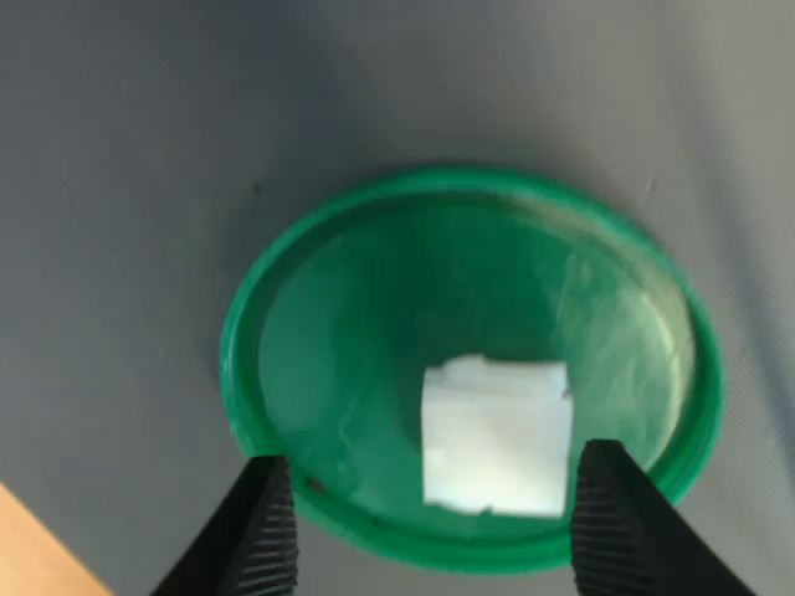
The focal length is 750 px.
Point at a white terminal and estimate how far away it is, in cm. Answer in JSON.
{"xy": [497, 436], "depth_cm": 14.3}
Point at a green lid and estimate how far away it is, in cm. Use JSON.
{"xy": [309, 361], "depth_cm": 14.4}
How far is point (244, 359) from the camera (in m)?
0.145
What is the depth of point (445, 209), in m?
0.124
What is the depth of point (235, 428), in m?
0.152
